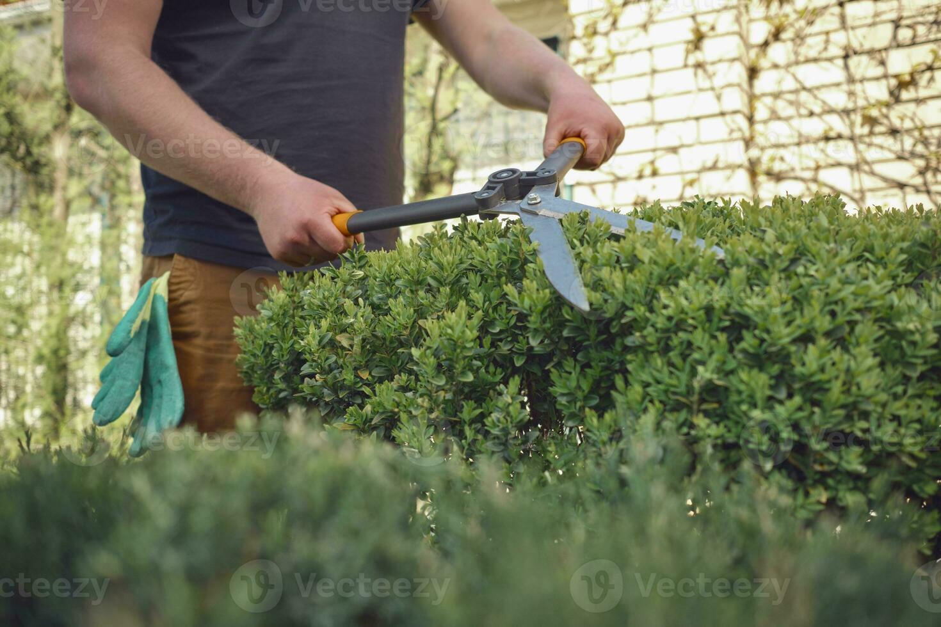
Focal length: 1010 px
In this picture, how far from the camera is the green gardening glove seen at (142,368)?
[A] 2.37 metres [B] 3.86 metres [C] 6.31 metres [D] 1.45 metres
[D]
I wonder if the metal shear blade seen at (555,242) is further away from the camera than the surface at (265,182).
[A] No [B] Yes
[A]
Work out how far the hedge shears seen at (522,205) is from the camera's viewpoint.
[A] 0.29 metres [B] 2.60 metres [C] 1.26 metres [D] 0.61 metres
[C]
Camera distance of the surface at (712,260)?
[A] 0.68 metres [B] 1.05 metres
[B]
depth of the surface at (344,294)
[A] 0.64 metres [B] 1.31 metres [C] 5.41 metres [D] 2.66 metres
[B]
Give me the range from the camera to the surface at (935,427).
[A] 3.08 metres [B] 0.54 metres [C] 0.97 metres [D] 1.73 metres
[C]
